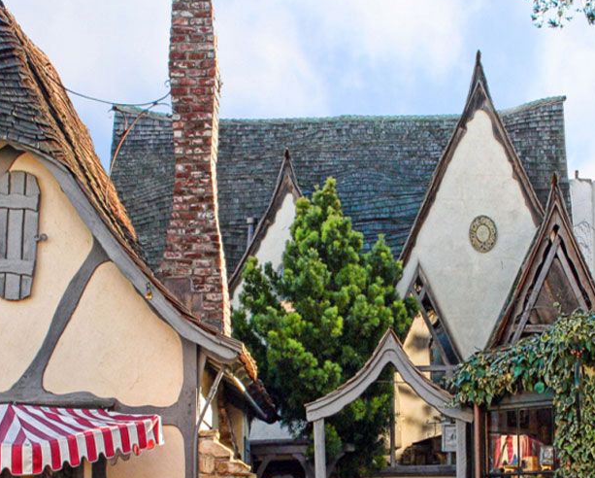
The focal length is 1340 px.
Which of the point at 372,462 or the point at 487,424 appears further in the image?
the point at 372,462

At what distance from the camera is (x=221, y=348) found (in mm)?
13299

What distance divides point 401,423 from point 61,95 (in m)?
8.48

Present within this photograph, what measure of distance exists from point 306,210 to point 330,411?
550 cm

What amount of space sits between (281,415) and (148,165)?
7907 mm

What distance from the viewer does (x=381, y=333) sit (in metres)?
18.9

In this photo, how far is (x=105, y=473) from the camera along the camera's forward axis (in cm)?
1335

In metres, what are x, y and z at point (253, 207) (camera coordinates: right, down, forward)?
(-0.81, -0.58, 24.70)

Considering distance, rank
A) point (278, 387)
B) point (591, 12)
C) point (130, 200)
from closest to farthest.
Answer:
point (591, 12) → point (278, 387) → point (130, 200)

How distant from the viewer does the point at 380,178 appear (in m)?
24.6

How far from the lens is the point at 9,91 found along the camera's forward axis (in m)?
13.7

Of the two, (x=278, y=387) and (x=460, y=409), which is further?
(x=278, y=387)

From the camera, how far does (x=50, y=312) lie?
1354 cm

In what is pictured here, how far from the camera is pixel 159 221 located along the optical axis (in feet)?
78.0

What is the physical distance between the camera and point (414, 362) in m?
22.2

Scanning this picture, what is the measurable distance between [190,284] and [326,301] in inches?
151

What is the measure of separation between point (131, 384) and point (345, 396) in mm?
2351

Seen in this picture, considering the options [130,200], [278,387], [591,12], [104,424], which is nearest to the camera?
[104,424]

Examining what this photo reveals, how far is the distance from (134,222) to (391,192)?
4704 millimetres

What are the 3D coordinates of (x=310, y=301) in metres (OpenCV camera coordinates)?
(0.18, 0.87, 18.56)

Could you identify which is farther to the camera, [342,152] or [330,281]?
[342,152]

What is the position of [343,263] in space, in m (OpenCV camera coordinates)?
(0.65, 0.35, 19.11)

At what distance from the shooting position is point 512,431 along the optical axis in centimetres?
1321
